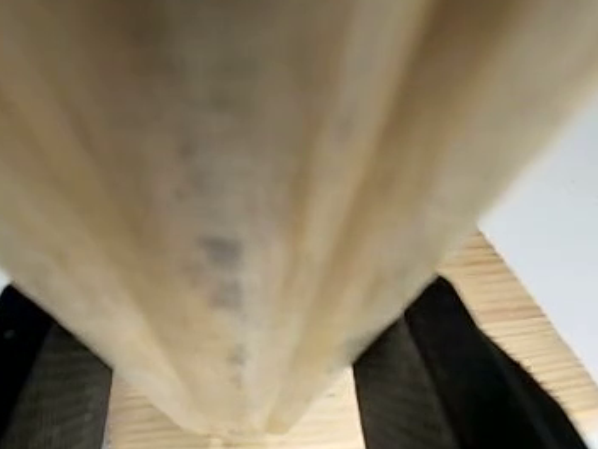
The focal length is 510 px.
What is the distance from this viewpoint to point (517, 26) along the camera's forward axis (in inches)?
2.40

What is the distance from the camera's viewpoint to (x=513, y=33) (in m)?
0.061

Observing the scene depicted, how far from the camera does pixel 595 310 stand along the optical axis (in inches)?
13.84

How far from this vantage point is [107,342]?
71mm

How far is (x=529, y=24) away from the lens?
6.1 cm

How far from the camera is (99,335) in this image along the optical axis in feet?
0.228
